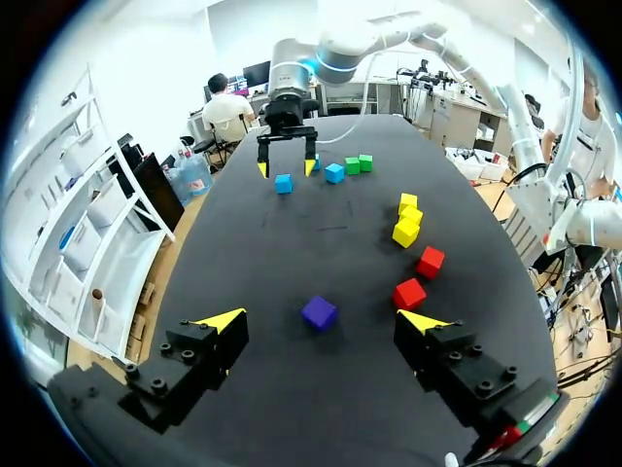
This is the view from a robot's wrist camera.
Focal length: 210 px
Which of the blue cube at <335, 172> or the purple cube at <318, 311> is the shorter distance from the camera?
The purple cube is nearer the lens.
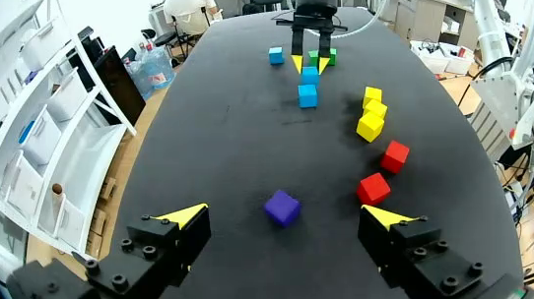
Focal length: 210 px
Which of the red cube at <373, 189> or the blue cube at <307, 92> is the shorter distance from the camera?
The red cube is nearer the lens.
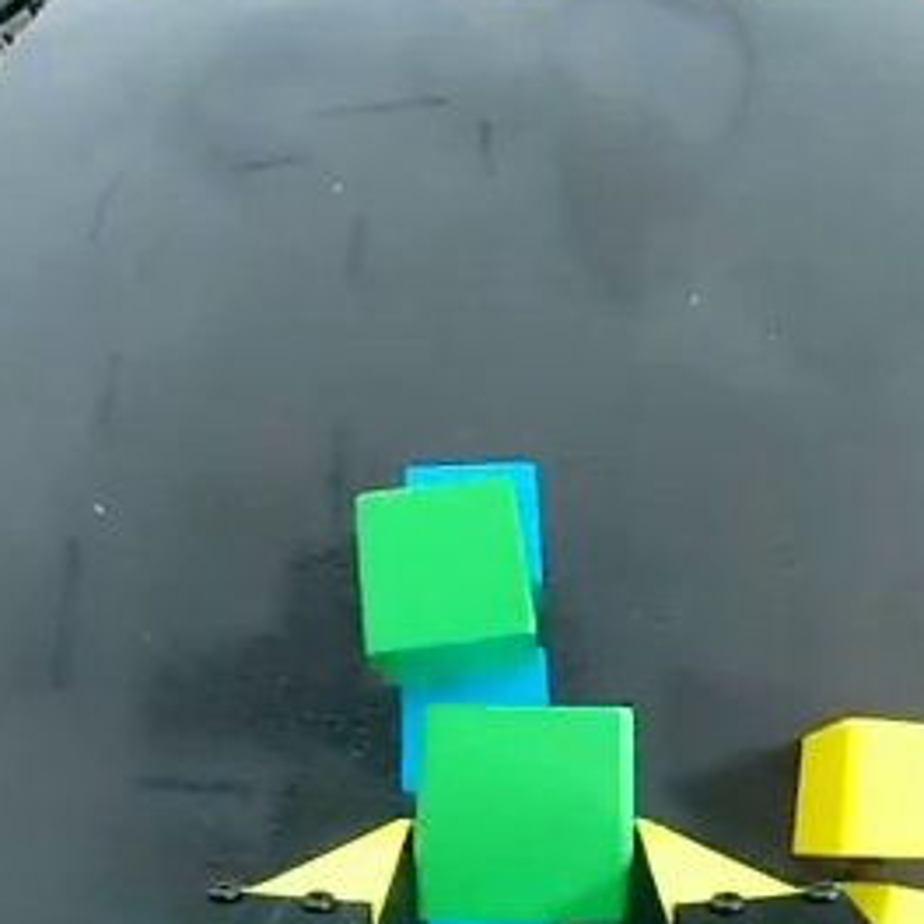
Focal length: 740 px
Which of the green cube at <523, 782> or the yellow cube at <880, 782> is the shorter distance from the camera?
The green cube is nearer the lens.
